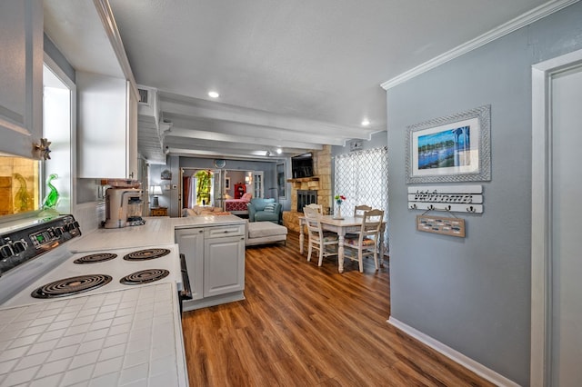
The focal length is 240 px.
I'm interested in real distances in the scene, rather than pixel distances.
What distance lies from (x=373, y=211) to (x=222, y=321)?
2396 millimetres

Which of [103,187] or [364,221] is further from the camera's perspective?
[364,221]

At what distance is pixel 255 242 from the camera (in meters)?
4.83

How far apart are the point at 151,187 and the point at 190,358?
6.66 metres

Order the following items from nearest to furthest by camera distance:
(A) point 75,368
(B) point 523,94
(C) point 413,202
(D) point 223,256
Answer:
(A) point 75,368 < (B) point 523,94 < (C) point 413,202 < (D) point 223,256

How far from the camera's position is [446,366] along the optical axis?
1659mm

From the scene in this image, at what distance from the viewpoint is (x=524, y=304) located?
1405 millimetres

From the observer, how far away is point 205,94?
8.20 ft

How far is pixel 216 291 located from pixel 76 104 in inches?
78.5

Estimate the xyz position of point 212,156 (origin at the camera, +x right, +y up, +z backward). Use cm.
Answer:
(-262, 123, -787)

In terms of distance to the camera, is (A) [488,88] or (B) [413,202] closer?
(A) [488,88]

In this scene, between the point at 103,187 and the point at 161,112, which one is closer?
the point at 103,187

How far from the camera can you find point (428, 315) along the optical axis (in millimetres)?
1887

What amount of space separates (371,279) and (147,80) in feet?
11.3

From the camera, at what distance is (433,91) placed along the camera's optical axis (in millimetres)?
1863

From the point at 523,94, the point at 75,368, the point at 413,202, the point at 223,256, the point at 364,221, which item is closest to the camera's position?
the point at 75,368

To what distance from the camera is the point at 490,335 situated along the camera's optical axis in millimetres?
1545

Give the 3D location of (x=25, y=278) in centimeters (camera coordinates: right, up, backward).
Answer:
(-107, -34, -96)

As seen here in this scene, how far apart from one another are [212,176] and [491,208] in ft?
28.7

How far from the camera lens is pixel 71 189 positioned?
61.7 inches

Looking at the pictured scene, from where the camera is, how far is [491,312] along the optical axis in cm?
154

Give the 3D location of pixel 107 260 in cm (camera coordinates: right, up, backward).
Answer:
(-99, -36, -128)

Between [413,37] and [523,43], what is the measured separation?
61 centimetres
